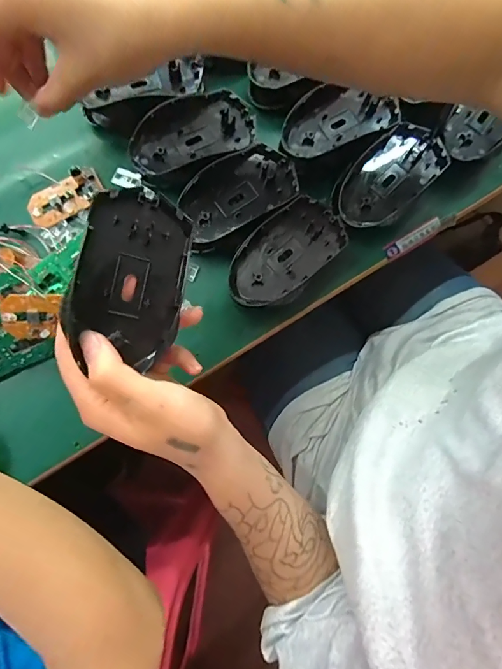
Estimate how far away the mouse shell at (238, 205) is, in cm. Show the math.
Opposite edges: (190, 219), (289, 159)
Physical size ≈ 10.1 cm
Size in the image = √((289 − 190)² + (219 − 159)²) = 116 px
Focal length ≈ 390 px
Depth = focal length × physical size / size in the image = 390 × 10.1 / 116 = 34.0 cm
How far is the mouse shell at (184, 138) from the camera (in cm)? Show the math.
Opposite edges: (129, 154), (253, 114)
Physical size ≈ 11.5 cm
Size in the image = √((253 − 129)² + (154 − 114)²) = 130 px
Depth = focal length × physical size / size in the image = 390 × 11.5 / 130 = 34.5 cm
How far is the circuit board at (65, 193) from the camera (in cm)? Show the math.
Opposite edges: (32, 220), (98, 177)
Physical size ≈ 7.1 cm
Size in the image = √((98 − 32)² + (220 − 177)²) = 79 px
Depth = focal length × physical size / size in the image = 390 × 7.1 / 79 = 35.1 cm
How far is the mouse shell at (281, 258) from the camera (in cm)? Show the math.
Opposite edges: (235, 301), (329, 208)
Physical size ≈ 11.3 cm
Size in the image = √((329 − 235)² + (301 − 208)²) = 132 px
Depth = focal length × physical size / size in the image = 390 × 11.3 / 132 = 33.4 cm
